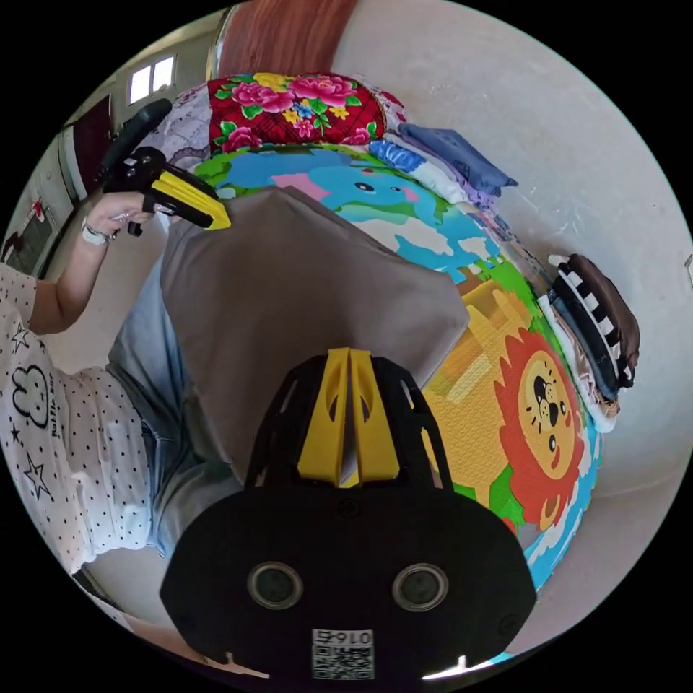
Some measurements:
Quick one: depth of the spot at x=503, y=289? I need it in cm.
34.2
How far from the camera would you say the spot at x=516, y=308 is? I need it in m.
0.330
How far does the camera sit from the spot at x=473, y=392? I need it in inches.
8.8
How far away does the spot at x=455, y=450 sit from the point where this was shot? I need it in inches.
7.5
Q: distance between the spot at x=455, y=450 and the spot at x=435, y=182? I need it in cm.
65.1
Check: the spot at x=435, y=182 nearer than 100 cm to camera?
Yep
